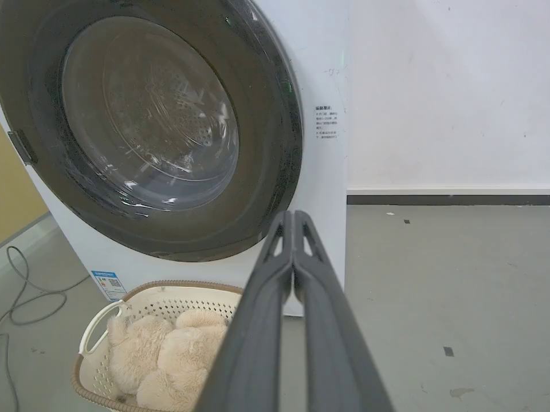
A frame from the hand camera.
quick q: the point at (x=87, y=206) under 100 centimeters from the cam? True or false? true
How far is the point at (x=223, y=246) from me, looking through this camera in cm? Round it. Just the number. 51
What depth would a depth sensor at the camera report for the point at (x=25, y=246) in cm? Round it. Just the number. 107
